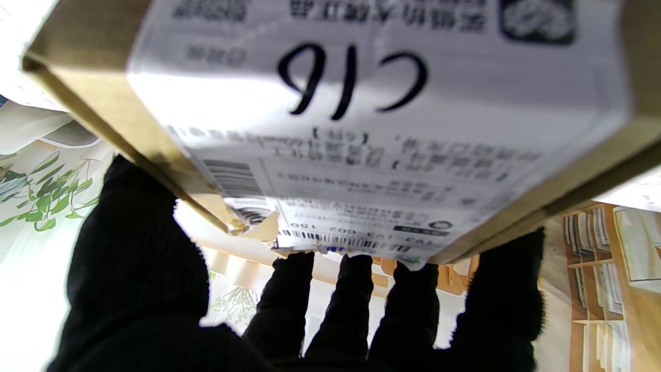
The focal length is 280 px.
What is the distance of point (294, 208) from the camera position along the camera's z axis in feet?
0.247

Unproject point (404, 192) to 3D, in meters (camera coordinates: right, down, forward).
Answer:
(0.017, -0.001, 0.060)

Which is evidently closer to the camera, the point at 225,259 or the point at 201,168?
the point at 201,168

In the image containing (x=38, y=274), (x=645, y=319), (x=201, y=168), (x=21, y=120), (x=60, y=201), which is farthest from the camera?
(x=21, y=120)

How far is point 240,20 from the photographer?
0.041m

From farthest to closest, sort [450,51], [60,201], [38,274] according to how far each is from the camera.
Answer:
[60,201] → [38,274] → [450,51]

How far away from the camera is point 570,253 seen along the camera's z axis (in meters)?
0.618

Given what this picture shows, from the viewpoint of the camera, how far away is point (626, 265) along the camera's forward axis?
0.611 metres

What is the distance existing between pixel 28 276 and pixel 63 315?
0.088 metres

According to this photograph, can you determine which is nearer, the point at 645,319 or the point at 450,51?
the point at 450,51

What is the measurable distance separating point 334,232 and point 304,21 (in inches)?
2.41

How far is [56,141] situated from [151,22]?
81.6cm

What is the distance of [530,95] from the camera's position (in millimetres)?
37

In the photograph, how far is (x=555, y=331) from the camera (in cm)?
55.2

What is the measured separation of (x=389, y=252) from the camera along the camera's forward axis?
0.100 meters

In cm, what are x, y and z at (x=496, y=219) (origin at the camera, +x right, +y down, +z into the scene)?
(4.0, 0.5, 6.6)

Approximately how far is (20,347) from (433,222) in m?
0.672

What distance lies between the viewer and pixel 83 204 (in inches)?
19.62

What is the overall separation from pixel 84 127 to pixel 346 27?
2.666 ft

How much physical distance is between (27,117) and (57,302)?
18.42 inches

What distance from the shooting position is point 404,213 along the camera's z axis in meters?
0.069

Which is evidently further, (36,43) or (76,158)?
(76,158)

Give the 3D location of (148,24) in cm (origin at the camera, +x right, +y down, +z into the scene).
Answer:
(-2.7, -2.6, 4.2)
